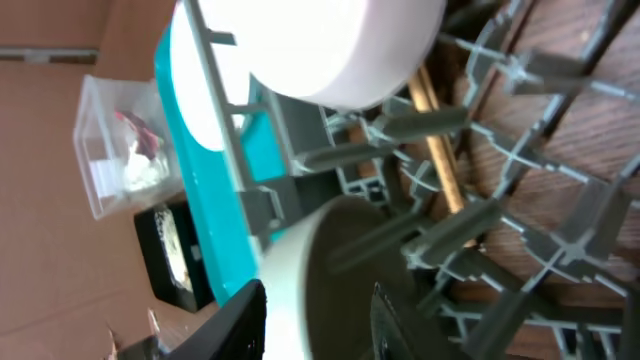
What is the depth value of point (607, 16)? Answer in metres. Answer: approx. 0.137 metres
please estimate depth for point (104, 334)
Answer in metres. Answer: approx. 0.883 metres
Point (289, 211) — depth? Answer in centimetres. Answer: approx. 22.0 centimetres
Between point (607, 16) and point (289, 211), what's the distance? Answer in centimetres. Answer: approx. 18.8 centimetres
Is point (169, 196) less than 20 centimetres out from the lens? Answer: no
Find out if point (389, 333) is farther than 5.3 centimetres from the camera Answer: yes
